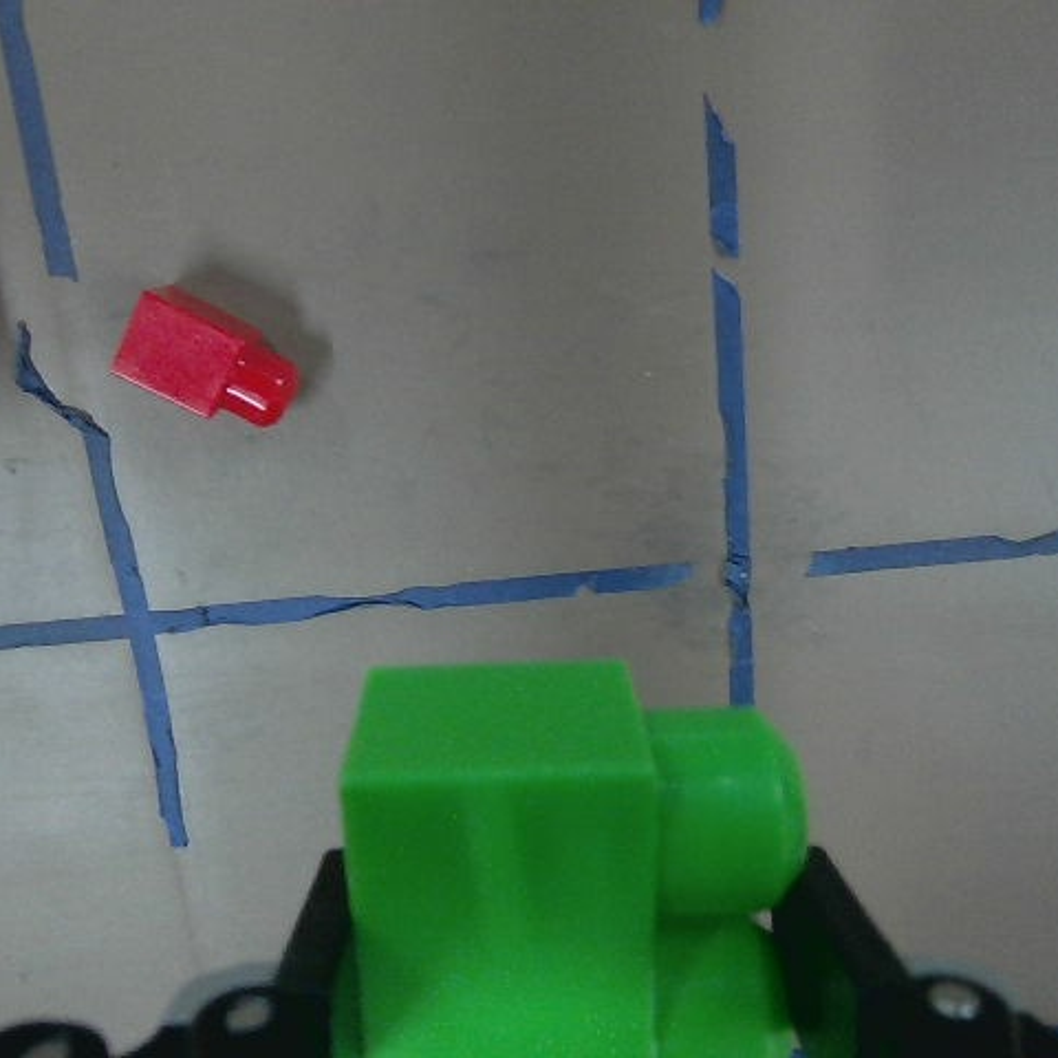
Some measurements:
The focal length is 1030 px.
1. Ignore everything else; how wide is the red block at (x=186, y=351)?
3.6 cm
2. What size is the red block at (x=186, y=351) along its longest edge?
5.9 cm
